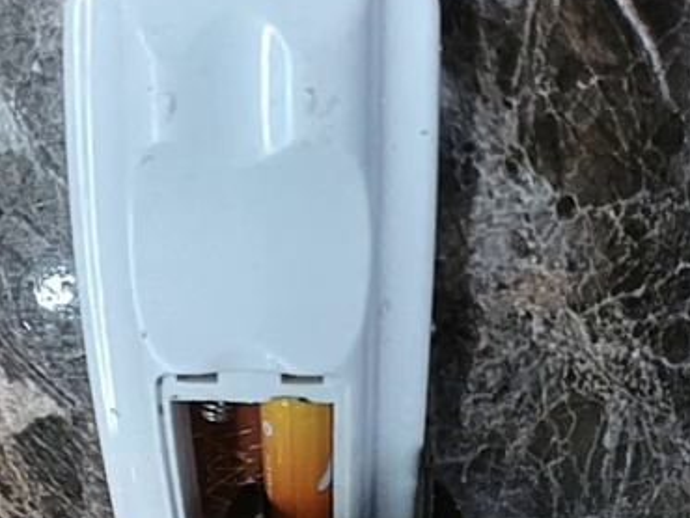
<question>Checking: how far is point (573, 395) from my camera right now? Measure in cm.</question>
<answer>The depth is 10.3 cm.</answer>
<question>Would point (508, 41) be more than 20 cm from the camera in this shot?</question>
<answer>No</answer>
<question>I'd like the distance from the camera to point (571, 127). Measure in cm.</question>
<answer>The depth is 9.1 cm.</answer>
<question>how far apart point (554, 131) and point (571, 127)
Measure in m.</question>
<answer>Approximately 0.003 m.</answer>
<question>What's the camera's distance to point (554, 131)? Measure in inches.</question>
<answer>Somewhere near 3.6 in.</answer>
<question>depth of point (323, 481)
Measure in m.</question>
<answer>Looks like 0.086 m.</answer>
